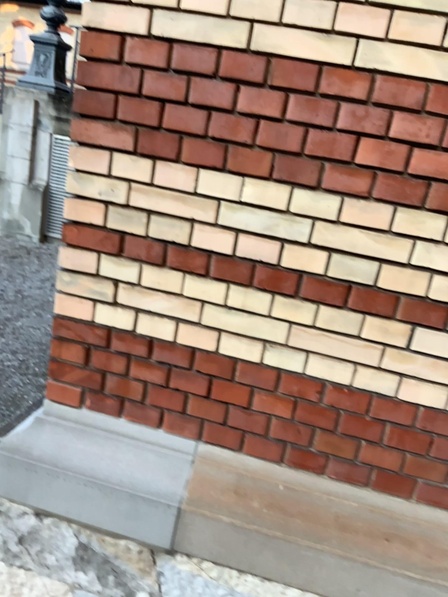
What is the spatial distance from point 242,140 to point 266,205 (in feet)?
0.57

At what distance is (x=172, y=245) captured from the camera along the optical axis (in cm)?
136

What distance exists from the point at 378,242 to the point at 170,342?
63cm

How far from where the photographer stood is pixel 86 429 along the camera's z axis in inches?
60.7

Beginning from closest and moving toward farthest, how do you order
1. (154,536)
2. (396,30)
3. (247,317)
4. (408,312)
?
(396,30), (408,312), (247,317), (154,536)

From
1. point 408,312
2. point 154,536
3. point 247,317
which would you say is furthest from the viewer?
point 154,536

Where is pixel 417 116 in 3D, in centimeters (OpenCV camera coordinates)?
(45, -41, 117)

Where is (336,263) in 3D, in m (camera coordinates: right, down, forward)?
(0.29, -0.07, 1.28)

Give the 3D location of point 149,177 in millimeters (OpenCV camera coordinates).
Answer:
(-197, -306, 1331)

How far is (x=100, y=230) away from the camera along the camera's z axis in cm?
140

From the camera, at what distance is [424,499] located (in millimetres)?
1387

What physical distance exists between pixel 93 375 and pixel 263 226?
691 mm

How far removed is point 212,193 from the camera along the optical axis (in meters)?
1.31

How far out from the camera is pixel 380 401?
135cm

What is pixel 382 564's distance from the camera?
53.3 inches

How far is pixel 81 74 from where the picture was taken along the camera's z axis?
1.30 meters

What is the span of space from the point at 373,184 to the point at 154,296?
0.65 m

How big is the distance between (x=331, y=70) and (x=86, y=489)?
1.33 m

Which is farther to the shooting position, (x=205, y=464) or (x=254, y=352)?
(x=205, y=464)

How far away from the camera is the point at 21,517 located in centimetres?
159

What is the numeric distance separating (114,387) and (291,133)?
89cm

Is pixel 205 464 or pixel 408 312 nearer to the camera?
pixel 408 312

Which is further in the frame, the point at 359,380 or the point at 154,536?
the point at 154,536
